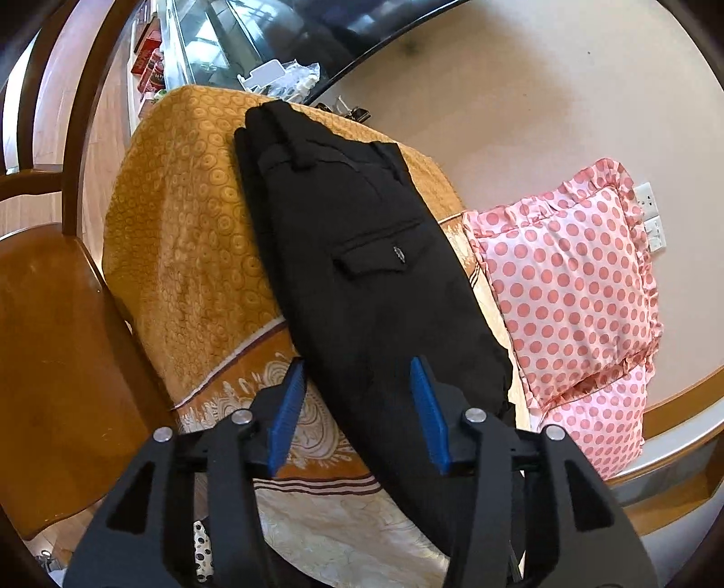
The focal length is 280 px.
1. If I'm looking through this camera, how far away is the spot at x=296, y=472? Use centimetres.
15.8
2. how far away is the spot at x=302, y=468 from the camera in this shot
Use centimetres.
15.3
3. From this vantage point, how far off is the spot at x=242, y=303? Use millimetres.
130
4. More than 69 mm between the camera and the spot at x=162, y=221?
Yes
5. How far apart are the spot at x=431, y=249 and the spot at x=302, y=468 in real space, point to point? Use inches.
7.6
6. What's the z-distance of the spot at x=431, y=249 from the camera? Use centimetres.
22.3
